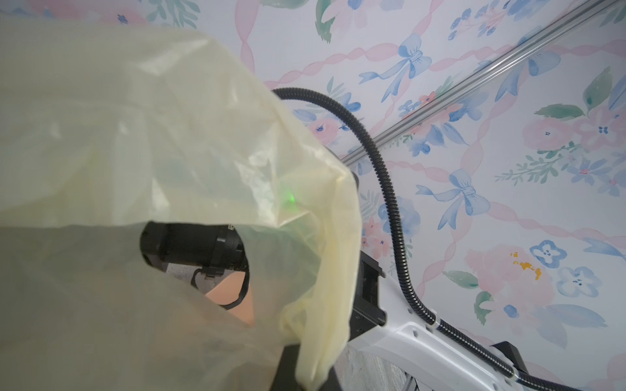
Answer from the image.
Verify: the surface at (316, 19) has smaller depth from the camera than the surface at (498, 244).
Yes.
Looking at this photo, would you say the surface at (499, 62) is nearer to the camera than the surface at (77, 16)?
No.
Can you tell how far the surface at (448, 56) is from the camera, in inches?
It's 23.3in away.
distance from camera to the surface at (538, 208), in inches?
Its depth is about 23.2in.
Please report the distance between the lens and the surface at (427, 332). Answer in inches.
Estimated at 7.7in.
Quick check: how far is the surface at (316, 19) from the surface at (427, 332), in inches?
About 19.2in apart.
